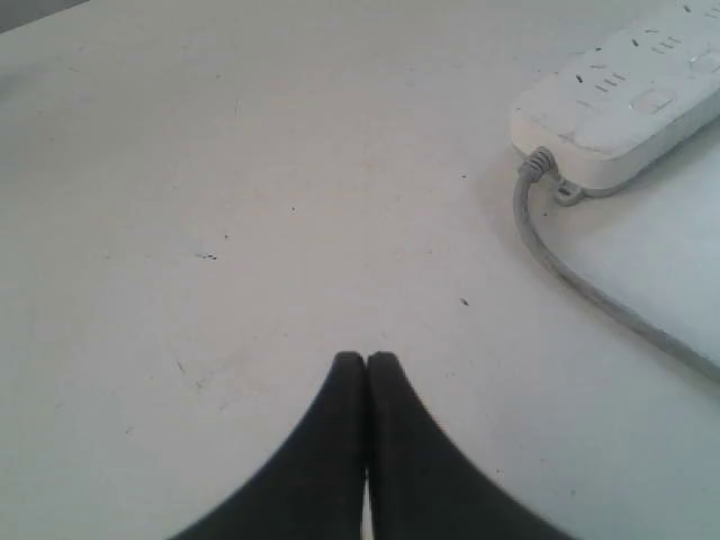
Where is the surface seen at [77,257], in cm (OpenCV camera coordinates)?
(-15.6, 0.7, 31.0)

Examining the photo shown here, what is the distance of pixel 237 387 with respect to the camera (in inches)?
9.05

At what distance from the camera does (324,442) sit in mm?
81

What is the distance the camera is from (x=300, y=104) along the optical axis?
0.363m

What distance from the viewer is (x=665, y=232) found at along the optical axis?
232 mm

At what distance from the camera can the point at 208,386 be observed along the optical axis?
0.767ft

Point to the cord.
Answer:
(563, 266)

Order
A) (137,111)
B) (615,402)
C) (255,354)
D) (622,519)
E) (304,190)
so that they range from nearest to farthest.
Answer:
(622,519), (615,402), (255,354), (304,190), (137,111)

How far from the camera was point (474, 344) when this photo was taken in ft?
0.709

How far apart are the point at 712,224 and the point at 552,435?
0.116m

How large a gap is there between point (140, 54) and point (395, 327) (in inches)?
14.60

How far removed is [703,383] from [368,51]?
0.289m

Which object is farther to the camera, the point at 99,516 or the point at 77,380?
the point at 77,380

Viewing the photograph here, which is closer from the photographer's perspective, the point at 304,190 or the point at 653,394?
the point at 653,394

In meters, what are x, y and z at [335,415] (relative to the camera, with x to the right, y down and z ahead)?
(-0.004, 0.027, 0.089)

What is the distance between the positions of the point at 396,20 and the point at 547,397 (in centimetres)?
30.1

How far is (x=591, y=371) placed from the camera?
7.87 inches

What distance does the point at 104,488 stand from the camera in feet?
0.698
